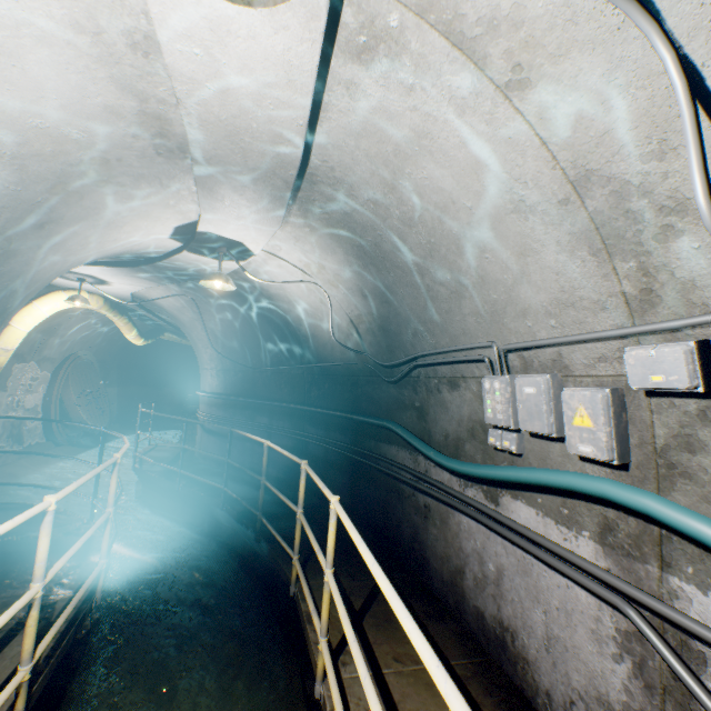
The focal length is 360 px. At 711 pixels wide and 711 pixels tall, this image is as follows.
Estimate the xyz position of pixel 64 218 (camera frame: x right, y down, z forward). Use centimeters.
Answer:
(-257, -122, 315)

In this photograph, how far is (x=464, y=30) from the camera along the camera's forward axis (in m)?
1.58

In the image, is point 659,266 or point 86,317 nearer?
point 659,266

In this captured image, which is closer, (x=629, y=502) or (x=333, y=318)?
(x=629, y=502)

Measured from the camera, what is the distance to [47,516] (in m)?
2.15

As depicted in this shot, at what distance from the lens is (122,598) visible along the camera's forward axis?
4777 millimetres

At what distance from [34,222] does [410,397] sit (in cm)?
399

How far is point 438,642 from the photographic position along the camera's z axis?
9.77 ft

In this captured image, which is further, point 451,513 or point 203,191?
point 451,513

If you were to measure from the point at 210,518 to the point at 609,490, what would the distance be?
6393mm

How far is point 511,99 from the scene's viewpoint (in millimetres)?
1701

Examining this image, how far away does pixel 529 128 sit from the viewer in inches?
68.8

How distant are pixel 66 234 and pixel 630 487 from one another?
4.76 meters

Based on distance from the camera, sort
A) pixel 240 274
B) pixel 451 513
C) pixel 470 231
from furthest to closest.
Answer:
pixel 240 274 > pixel 451 513 > pixel 470 231

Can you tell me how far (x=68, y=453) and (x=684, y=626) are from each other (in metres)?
14.2

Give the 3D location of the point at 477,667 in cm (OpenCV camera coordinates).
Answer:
(94, 240, 274)

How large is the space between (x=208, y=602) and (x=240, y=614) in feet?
1.77

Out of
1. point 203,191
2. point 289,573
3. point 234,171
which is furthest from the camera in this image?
point 289,573

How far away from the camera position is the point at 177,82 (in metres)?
2.08

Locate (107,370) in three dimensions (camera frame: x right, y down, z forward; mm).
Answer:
(-9920, 599, 14203)

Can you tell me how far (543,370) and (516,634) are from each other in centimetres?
198

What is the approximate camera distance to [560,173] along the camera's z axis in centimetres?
179

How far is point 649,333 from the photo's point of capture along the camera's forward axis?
175 cm
